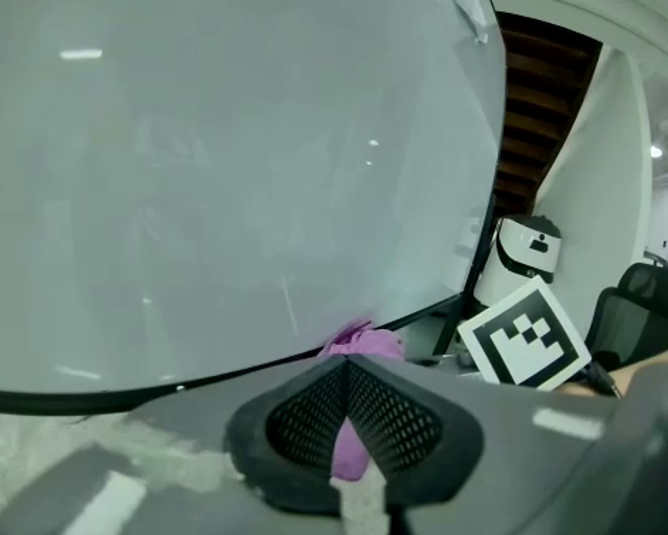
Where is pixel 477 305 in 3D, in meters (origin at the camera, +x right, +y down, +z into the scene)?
(1.236, 0.355, 1.659)

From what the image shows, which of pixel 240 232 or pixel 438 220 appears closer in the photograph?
pixel 240 232

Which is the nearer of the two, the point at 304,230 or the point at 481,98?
the point at 304,230

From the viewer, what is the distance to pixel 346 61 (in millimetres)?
164

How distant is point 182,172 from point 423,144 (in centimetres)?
31.0

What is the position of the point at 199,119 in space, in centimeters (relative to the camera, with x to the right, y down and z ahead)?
(-10.2, -10.7, 12.4)

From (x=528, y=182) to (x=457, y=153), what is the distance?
257.9 centimetres

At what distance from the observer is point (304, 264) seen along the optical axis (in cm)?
23.5

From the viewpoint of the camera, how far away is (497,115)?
423 millimetres

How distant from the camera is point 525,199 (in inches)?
77.02

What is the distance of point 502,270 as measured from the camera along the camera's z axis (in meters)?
1.478

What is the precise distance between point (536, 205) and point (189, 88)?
3179mm

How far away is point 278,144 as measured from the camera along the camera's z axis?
168 mm

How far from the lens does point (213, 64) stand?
0.109 metres

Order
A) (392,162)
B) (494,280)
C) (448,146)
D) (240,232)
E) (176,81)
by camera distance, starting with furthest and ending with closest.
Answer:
(494,280) > (448,146) > (392,162) > (240,232) > (176,81)

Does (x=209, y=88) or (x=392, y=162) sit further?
(x=392, y=162)

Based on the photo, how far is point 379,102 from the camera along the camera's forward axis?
0.206m

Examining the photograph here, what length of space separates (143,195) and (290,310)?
18.2cm

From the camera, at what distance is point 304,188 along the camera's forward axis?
200 millimetres

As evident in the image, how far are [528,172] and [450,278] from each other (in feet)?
7.789

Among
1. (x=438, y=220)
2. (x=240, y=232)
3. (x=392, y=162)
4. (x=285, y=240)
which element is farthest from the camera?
(x=438, y=220)

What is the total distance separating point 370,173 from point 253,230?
15.2 cm

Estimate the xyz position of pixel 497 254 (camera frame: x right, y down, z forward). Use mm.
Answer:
(1372, -83, 1547)
